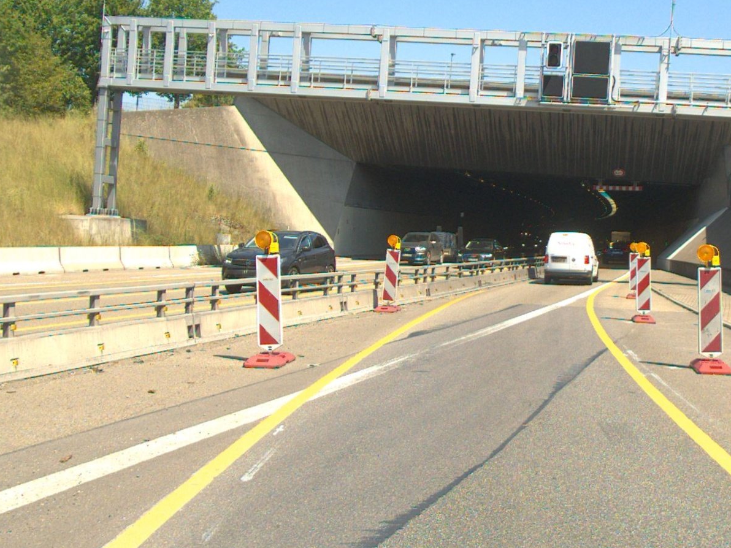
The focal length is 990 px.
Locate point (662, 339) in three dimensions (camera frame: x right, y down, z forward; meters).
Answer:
(4.77, 1.00, 15.61)

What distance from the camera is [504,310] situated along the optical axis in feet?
68.1

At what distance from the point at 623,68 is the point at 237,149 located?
90.9ft

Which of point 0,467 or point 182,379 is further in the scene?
point 182,379

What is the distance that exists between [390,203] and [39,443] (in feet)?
212

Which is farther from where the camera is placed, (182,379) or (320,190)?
(320,190)

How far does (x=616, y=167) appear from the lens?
192 feet

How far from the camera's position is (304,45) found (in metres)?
40.8

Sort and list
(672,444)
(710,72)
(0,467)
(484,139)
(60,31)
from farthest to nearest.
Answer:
1. (484,139)
2. (60,31)
3. (710,72)
4. (672,444)
5. (0,467)

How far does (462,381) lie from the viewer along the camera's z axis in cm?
1076

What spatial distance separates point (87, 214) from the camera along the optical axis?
42.6 meters

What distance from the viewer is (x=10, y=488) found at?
244 inches

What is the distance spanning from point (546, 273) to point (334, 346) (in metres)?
21.8

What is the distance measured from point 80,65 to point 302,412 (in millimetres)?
50449

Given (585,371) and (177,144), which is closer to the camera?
(585,371)

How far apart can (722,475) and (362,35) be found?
35.4 meters

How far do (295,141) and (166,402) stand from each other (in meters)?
52.6

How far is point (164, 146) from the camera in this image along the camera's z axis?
5556cm

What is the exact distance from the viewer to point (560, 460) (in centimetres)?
706

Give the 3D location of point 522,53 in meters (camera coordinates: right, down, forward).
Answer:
(6.01, -8.09, 37.44)

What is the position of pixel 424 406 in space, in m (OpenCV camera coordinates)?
(0.55, 1.16, 9.19)

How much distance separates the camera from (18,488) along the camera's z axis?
618cm

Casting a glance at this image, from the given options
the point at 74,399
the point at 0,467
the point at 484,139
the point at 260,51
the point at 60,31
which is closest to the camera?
the point at 0,467
